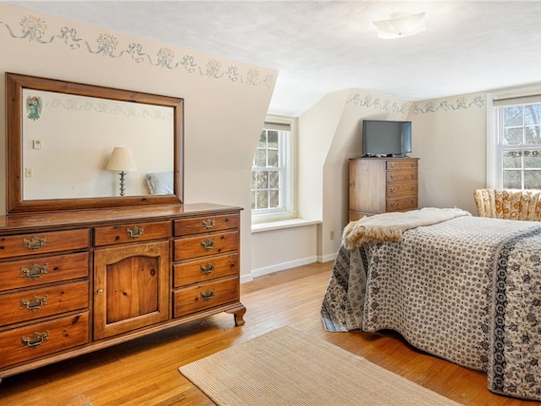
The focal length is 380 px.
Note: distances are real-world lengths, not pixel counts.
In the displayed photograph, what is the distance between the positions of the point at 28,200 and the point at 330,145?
3108mm

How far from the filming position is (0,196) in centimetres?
231

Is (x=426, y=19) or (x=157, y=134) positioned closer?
(x=426, y=19)

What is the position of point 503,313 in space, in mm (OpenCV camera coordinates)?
(1238, 586, 1971)

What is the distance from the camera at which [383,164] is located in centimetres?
435

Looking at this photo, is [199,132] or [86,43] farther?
[199,132]

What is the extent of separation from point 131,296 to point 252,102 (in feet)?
6.46

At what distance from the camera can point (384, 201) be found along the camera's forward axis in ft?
14.2

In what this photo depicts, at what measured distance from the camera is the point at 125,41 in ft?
8.42

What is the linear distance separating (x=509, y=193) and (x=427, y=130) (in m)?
1.35

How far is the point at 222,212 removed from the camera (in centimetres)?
270

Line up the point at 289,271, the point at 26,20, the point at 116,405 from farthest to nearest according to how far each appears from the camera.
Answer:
the point at 289,271
the point at 26,20
the point at 116,405

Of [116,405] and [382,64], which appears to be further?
[382,64]

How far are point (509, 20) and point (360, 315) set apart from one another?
2.18 m

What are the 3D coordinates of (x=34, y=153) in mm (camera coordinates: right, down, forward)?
(-1489, -312, 2408)

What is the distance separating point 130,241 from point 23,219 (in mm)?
584

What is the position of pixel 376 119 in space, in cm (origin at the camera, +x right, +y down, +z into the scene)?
(136, -107, 478)

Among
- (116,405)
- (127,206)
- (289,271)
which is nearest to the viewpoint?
(116,405)

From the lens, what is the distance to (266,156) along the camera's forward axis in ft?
15.2

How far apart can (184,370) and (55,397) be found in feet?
2.10

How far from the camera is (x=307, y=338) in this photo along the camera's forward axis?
2536 millimetres

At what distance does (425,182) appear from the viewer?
5.02 m

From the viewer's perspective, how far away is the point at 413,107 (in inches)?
198
